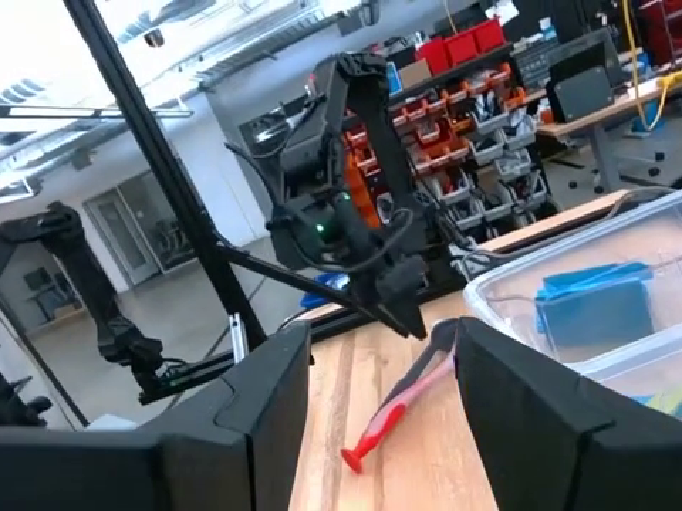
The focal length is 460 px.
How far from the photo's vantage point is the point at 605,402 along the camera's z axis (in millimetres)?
65

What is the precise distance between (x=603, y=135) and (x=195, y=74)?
159.00 inches

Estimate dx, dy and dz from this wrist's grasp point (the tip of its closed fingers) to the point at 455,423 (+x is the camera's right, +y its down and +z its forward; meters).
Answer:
(0.112, 0.159, 0.375)

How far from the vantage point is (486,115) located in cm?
220.8

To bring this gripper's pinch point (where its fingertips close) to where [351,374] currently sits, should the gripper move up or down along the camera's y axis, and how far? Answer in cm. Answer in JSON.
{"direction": "down", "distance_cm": 15.6}

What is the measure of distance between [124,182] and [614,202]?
5139mm

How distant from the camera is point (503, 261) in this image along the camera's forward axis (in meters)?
0.77

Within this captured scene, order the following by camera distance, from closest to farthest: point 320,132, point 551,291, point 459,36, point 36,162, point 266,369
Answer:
point 266,369 < point 551,291 < point 320,132 < point 459,36 < point 36,162

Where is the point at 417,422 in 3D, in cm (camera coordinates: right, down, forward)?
(8.5, 18.7, 51.3)

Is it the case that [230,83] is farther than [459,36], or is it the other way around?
[230,83]

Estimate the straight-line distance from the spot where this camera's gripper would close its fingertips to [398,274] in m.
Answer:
0.40

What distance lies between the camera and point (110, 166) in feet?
16.25

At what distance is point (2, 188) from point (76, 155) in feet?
2.62

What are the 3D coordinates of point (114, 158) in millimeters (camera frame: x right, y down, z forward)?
(-2472, -1062, 4939)

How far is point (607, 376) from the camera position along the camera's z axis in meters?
0.25

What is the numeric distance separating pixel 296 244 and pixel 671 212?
35.9cm

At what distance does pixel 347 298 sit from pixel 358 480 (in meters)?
0.38

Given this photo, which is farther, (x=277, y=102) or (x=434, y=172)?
(x=277, y=102)

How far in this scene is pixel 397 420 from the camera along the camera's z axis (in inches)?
20.71

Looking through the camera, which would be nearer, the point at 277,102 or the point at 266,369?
the point at 266,369

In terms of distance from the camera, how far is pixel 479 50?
7.223ft

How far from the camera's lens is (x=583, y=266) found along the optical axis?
0.44m

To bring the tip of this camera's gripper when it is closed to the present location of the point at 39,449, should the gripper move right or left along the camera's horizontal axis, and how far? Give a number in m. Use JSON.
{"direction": "left", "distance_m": 0.032}

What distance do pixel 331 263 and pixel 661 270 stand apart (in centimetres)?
32.7

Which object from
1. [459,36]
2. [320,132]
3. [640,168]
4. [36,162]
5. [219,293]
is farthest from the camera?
[36,162]

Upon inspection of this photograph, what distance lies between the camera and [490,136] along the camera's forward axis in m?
2.24

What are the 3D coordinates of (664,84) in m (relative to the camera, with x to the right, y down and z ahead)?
(1.476, -0.783, 2.095)
